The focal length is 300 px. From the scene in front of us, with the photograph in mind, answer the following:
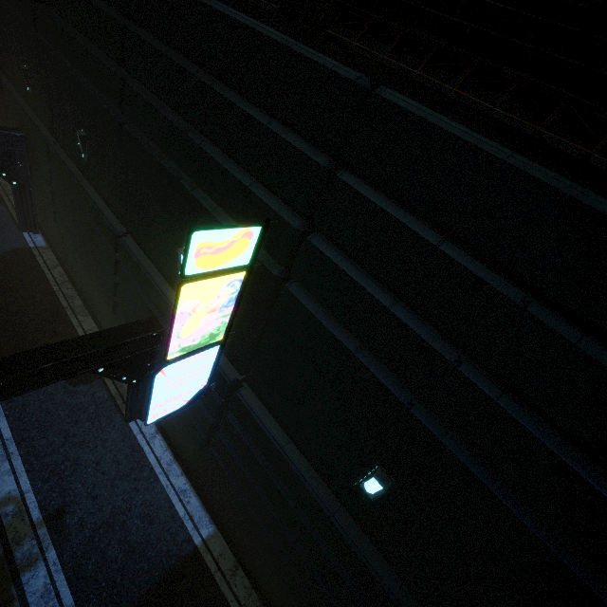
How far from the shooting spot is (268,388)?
6301mm

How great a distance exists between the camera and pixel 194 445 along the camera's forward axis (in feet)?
31.6

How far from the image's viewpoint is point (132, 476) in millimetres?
9797

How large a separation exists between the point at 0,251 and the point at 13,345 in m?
5.81

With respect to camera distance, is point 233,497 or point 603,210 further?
point 233,497

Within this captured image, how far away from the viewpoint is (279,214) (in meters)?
4.66

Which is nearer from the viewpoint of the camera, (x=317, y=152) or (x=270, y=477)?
(x=317, y=152)

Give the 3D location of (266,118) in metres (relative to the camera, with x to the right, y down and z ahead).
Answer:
(-0.54, -2.73, 4.46)

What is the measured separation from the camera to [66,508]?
8656mm

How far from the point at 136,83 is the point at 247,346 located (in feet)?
20.1

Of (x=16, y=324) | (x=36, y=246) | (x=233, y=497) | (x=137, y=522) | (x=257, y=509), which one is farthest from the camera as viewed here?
(x=36, y=246)

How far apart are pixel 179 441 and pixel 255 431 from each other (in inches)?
210

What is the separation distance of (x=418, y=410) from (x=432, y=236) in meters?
2.23

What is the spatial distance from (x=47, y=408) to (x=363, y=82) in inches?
513

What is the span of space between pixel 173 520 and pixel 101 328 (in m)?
8.28

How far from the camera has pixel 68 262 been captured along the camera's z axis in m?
14.2

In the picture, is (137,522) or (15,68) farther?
(15,68)

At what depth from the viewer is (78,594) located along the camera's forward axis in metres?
7.61

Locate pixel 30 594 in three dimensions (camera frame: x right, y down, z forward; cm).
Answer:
(-660, 703, 734)

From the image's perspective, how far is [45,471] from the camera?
905cm

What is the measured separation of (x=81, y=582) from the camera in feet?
25.5

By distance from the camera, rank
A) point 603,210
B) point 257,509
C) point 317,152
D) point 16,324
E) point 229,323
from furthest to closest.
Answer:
point 16,324 → point 257,509 → point 229,323 → point 317,152 → point 603,210

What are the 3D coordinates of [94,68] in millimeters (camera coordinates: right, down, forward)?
(-5133, -5762, 7449)
